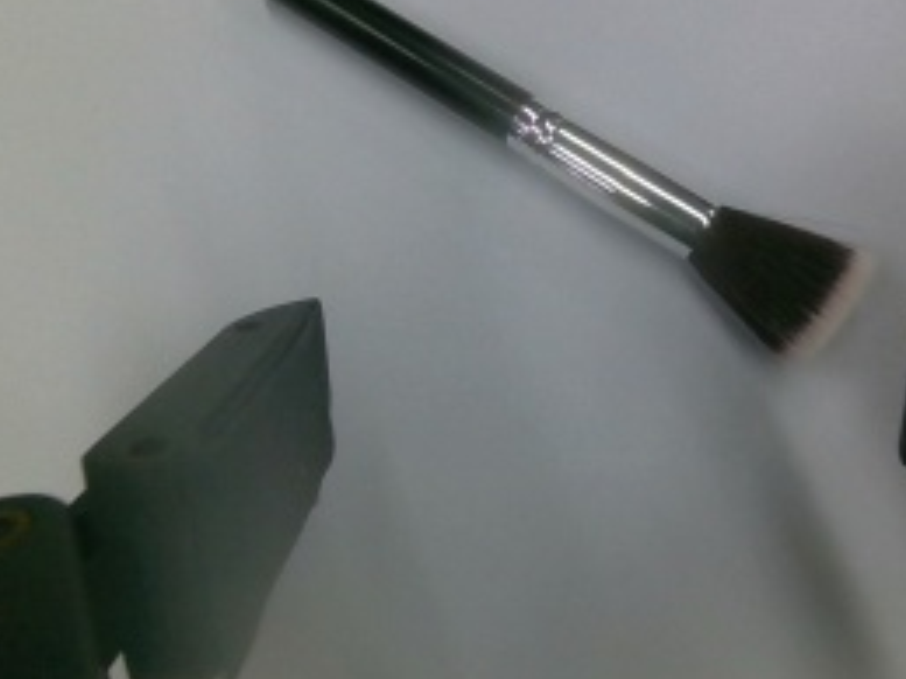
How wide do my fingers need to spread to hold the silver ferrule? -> 1.2 cm.
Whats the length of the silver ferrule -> 4.6 cm.
